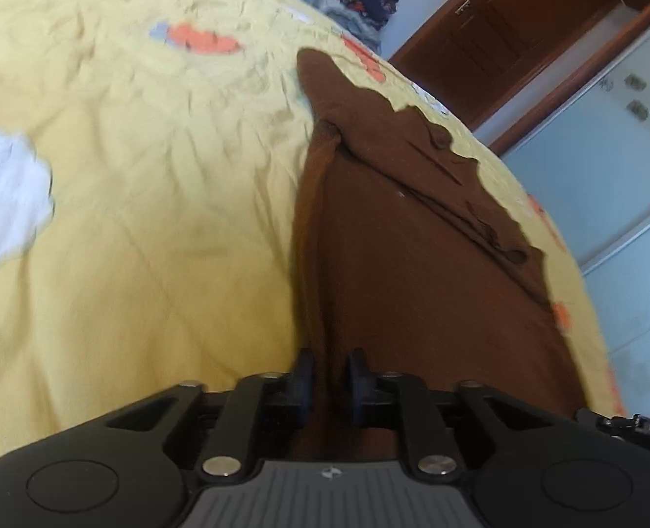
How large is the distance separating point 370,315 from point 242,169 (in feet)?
0.355

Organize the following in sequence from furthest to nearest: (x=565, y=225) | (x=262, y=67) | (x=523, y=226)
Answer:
(x=565, y=225) > (x=523, y=226) > (x=262, y=67)

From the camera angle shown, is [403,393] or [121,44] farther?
[121,44]

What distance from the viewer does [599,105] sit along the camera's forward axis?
113.3 centimetres

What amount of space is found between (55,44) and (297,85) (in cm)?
22.1

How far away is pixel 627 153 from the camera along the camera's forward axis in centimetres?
96.2

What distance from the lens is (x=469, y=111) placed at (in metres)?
2.481

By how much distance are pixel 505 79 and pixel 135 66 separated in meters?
2.840

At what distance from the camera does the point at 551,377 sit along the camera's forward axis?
288 mm

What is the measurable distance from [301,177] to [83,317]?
160 mm

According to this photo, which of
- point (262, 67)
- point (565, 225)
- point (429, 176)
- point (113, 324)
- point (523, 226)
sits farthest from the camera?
point (565, 225)

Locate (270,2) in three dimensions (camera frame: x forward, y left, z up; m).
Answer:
(0.444, 0.083, 0.392)

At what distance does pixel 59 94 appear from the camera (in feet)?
0.460

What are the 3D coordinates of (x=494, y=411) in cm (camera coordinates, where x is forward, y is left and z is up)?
(8.1, -4.3, -3.7)

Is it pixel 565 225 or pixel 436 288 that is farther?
pixel 565 225

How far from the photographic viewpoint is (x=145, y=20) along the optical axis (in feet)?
0.735

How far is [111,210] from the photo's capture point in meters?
0.135

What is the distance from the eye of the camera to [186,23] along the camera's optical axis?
0.259 m

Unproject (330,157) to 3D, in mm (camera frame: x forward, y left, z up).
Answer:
(255, -3, 76)

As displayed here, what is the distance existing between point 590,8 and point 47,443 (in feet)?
10.644

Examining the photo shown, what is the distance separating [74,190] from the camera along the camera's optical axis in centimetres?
12.6

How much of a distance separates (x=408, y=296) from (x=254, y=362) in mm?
114

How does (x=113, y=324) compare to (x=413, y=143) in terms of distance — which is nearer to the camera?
(x=113, y=324)
